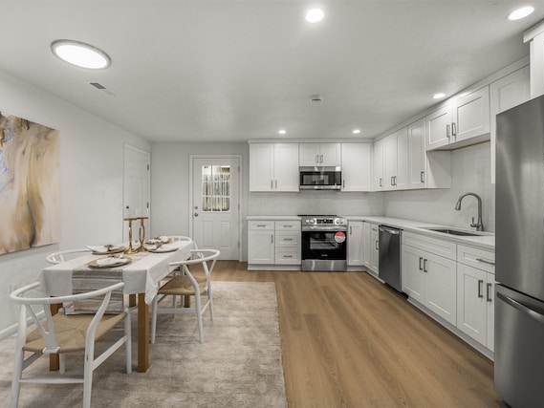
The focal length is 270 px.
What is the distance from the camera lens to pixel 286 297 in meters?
3.52

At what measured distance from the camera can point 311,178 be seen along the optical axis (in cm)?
506

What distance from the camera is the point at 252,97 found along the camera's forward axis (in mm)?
2999

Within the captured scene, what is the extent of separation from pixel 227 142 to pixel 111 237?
273 cm

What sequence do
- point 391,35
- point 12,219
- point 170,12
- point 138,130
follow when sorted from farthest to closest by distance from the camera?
point 138,130, point 12,219, point 391,35, point 170,12

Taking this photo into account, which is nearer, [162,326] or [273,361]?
[273,361]

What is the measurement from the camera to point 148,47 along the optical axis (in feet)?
6.47

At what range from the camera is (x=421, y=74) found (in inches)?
99.3

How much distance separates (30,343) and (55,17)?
6.36 ft

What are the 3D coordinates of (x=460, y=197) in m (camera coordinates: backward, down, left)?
(-3.18, -0.08, -2.11)

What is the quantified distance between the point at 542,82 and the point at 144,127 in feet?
14.9

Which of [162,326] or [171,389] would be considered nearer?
[171,389]

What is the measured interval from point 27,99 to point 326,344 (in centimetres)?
361

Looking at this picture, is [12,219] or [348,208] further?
[348,208]

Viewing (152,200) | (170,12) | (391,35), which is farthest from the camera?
(152,200)

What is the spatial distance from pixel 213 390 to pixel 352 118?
11.6ft

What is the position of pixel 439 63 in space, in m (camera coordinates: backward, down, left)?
(-2.34, -1.16, -1.38)

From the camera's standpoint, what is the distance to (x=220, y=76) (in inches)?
97.2

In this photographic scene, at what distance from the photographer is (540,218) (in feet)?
4.76

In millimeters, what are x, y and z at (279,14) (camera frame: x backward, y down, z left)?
(-1675, -1157, -42)

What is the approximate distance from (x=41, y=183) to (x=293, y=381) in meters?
2.94

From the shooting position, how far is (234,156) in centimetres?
547

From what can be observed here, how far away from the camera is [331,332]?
261cm
